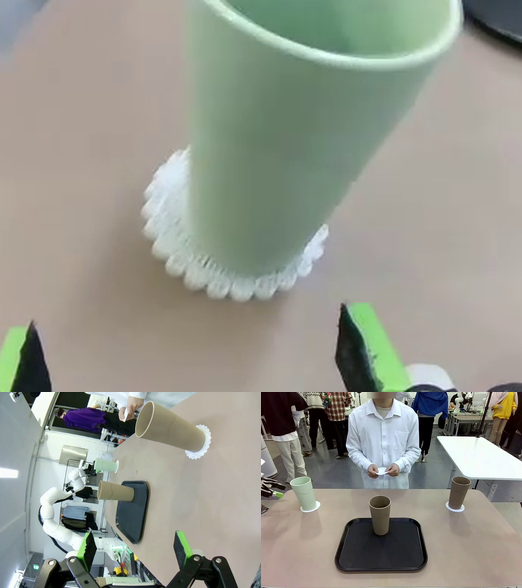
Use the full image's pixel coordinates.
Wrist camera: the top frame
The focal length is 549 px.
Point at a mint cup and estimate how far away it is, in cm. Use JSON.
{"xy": [306, 88], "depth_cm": 13.5}
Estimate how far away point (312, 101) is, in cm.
13.9
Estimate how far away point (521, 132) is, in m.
0.331
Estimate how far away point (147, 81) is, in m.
0.320
